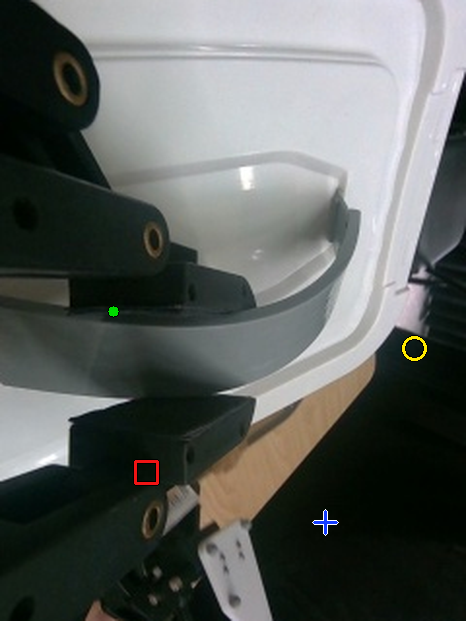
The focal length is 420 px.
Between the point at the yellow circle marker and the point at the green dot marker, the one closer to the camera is the point at the green dot marker.
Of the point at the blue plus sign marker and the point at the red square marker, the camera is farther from the point at the blue plus sign marker.
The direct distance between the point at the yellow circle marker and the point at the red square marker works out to 166cm.
